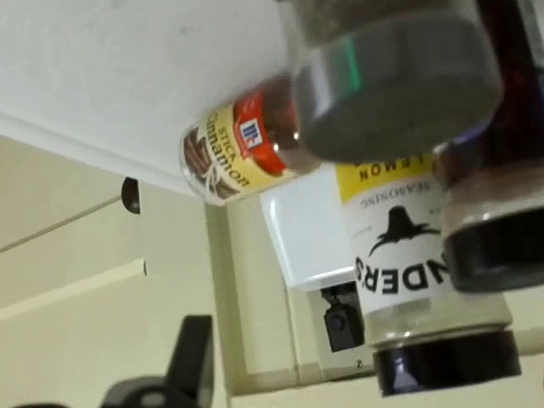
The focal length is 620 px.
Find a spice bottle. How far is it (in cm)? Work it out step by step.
Location: (243, 154)
Edge pixels: (228, 105), (260, 191)
Size in pixels = √((260 − 228)² + (191 − 105)²) = 92 px
Real size ≈ 4.2 cm
Distance = focal length × real size / size in pixels = 620 × 4.2 / 92 = 28.3 cm
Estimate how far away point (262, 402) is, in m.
0.553
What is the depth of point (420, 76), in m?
0.122
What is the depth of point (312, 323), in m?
0.550
